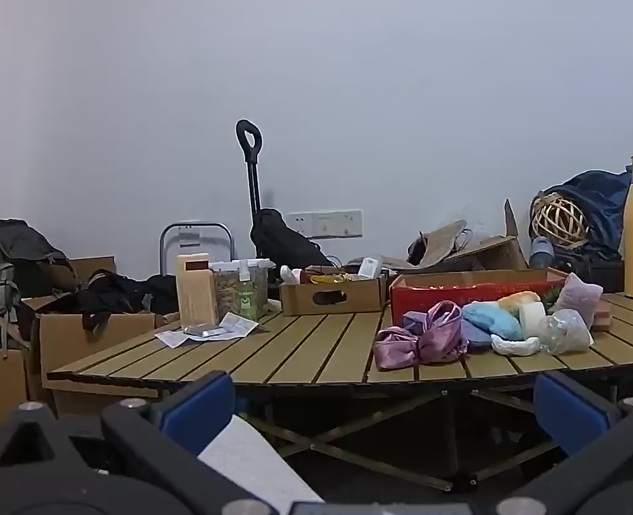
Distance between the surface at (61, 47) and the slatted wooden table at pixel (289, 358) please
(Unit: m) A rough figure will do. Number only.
1.91

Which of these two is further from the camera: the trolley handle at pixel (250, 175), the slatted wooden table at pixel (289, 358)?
trolley handle

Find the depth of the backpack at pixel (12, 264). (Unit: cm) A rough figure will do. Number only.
144

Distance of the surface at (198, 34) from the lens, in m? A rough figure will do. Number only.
1.65

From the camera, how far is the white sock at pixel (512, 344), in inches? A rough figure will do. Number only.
22

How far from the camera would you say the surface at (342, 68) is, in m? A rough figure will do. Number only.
1.57

